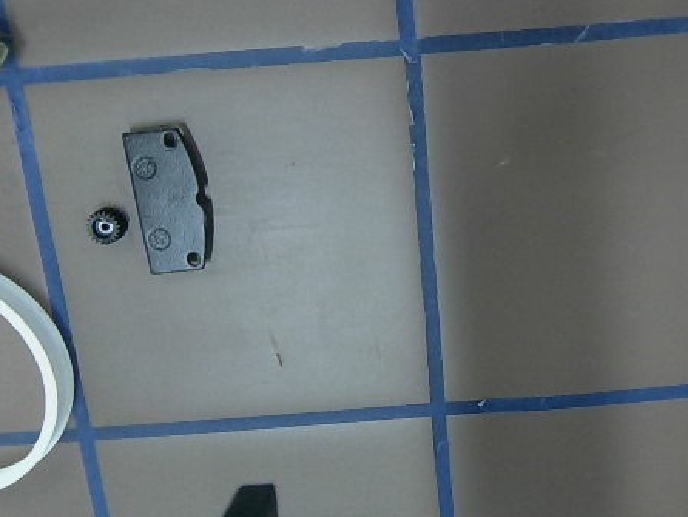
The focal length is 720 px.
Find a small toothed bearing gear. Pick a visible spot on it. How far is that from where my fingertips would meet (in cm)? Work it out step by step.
Where the fingertips would meet: at (490, 495), depth ~ 16.0 cm
Small toothed bearing gear: at (110, 221), depth ~ 44.1 cm
Forward = object depth - fingertip depth = 44.1 - 16.0 = 28.1 cm
Right of the fingertips ~ -21.2 cm
Down from the fingertips ~ -6.8 cm
Distance = sqrt(forward**2 + right**2 + down**2) = sqrt(28.1**2 + (-21.2)**2 + (-6.8)**2) = 35.9 cm
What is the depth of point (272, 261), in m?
0.457
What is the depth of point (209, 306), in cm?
46.4
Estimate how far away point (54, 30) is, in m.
0.421
